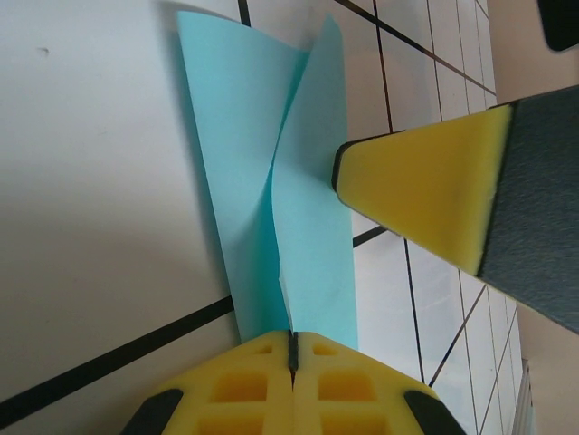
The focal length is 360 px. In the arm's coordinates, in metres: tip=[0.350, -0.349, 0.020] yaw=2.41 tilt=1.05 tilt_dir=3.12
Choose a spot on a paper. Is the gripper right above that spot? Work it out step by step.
Paper: at (264, 94)
Where the gripper would land: (262, 344)
Offset right in the picture ≈ -0.005 m
Offset up in the picture ≈ 0.071 m
Picture right, in the arm's axes = (cos(yaw), sin(yaw)) = (cos(2.41), sin(2.41)) = (-0.744, 0.668)
Picture up, in the arm's axes = (-sin(yaw), cos(yaw)) = (-0.668, -0.744)
Move = offset right × picture right + offset up × picture up = -0.005 × (-0.744, 0.668) + 0.071 × (-0.668, -0.744) = (-0.044, -0.056) m
Target = tip + move = (0.350, -0.349) + (-0.044, -0.056) = (0.306, -0.405) m
Length of the move = √((-0.044)² + (-0.056)²) = 0.071 m
Lined up (within 0.02 m)? 0.071 ≥ 0.02, so no
